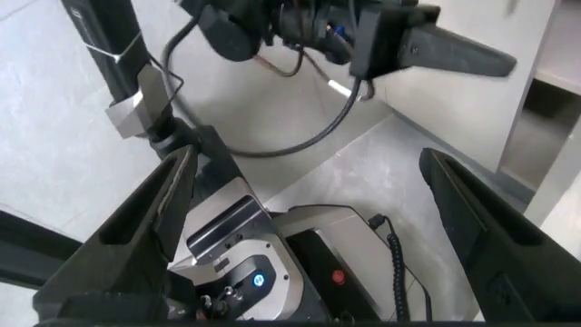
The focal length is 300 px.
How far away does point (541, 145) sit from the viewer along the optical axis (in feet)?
2.471

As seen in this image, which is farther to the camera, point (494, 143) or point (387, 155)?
point (387, 155)

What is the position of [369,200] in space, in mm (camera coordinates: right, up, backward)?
(257, -118, -959)

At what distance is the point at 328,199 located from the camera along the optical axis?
1.015 metres

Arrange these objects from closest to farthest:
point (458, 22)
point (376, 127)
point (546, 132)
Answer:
1. point (458, 22)
2. point (546, 132)
3. point (376, 127)

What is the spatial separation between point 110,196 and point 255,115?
1.447 feet

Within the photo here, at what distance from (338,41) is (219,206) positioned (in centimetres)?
51.2

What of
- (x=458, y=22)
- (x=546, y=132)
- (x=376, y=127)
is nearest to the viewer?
(x=458, y=22)

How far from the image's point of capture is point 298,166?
106.8cm

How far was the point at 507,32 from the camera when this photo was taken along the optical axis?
0.477 m

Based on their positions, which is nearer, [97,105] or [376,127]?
[97,105]

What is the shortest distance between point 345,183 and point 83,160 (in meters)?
0.754

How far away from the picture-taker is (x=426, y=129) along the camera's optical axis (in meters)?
0.972

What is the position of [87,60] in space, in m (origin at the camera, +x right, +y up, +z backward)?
(-0.398, 0.204, -0.579)

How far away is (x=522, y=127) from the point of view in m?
0.796

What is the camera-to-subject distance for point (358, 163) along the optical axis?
1043mm

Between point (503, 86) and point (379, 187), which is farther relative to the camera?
point (379, 187)

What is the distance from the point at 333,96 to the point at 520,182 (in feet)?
1.786

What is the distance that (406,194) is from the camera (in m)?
0.920

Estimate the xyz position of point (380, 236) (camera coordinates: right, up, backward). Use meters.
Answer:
(0.265, -0.212, -0.862)

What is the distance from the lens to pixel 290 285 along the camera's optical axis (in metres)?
0.560

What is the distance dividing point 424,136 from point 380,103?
187 millimetres

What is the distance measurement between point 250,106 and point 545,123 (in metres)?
0.791
